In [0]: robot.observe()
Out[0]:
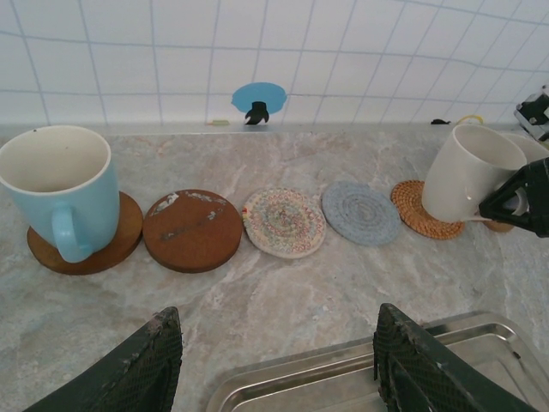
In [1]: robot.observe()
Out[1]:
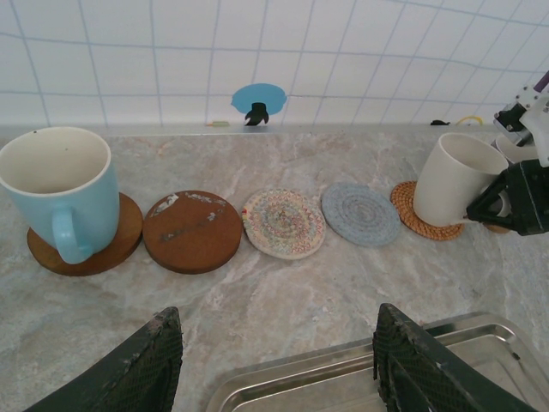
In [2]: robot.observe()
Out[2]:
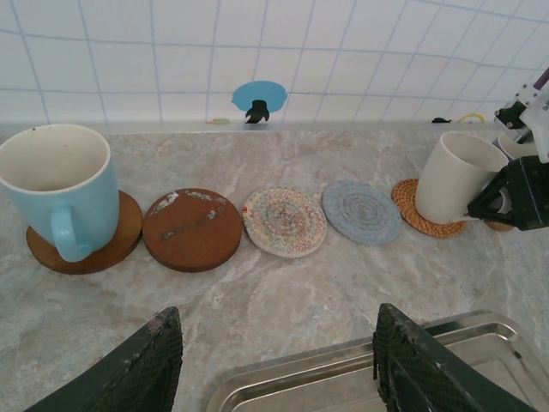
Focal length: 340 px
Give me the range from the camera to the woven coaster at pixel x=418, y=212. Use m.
0.462 metres
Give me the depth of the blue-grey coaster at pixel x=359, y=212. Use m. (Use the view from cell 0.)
0.446 metres
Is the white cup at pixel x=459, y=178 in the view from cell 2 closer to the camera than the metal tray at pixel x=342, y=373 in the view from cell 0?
No
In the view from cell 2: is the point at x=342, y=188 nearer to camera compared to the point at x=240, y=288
No
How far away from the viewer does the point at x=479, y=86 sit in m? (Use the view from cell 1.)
0.640 metres
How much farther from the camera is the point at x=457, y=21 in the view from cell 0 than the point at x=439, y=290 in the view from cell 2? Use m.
0.133 metres
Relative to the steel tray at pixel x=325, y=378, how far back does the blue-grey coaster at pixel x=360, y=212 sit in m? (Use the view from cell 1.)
0.141 metres
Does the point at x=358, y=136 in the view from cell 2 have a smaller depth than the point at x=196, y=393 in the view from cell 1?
No
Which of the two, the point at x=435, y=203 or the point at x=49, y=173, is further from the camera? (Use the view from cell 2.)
The point at x=435, y=203
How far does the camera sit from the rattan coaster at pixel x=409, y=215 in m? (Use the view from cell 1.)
0.462 metres
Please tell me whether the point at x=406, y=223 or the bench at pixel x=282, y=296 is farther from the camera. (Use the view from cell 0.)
The point at x=406, y=223
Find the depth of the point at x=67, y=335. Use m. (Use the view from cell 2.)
0.290 metres
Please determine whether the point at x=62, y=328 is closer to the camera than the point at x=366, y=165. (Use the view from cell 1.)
Yes
